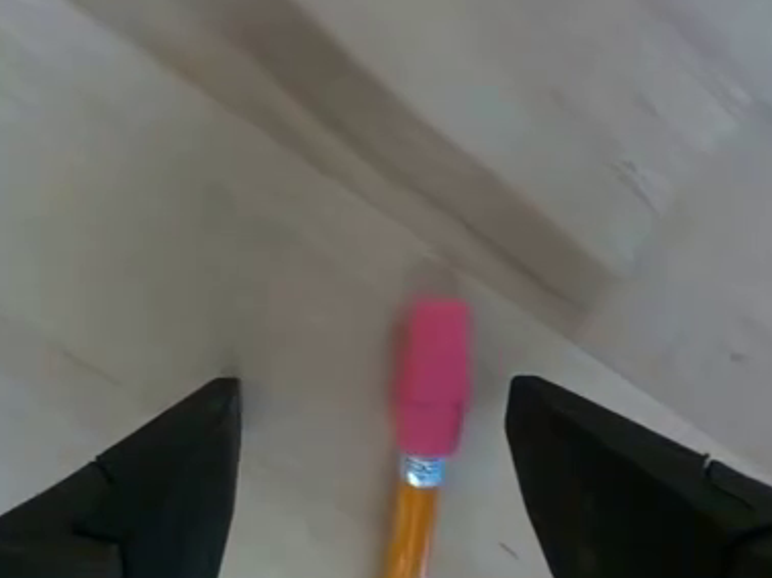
left/right + up/down from the gripper's centerline to the orange pencil
(in inches) Needs 0.4 in to the right and 0.1 in up to point at the orange pencil.
What's the z-distance of the orange pencil from the camera? (in inches) I'd estimate 4.3 in.
